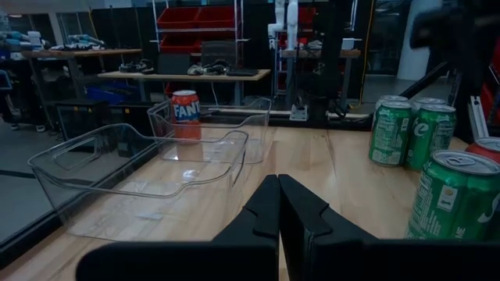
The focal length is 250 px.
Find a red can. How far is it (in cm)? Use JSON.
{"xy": [184, 97], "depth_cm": 60.2}
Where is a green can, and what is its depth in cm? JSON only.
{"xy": [457, 196], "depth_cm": 24.0}
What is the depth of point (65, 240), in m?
0.330
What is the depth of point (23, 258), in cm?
30.2
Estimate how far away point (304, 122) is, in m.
0.752
